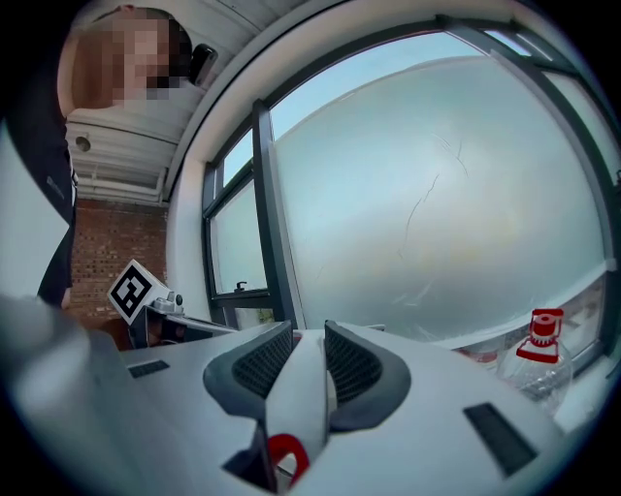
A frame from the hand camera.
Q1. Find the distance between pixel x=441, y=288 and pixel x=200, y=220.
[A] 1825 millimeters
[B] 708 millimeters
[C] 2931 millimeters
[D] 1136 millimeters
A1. [A] 1825 millimeters

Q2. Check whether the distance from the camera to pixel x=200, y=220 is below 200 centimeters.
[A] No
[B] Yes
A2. [B] Yes

